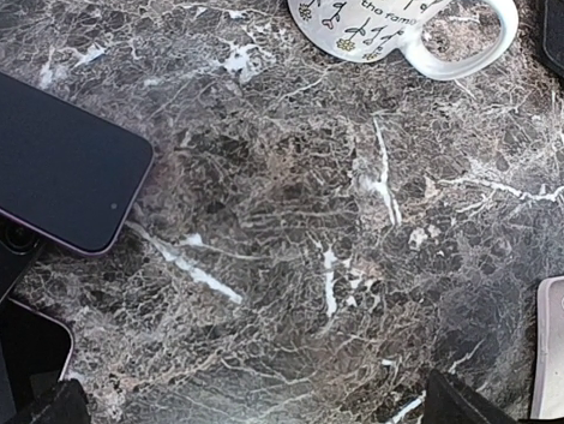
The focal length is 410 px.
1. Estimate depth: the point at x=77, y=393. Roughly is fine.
9 cm
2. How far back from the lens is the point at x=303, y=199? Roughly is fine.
24 cm
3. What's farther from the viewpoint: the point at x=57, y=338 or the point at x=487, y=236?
the point at x=487, y=236
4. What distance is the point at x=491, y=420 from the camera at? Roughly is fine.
7 cm
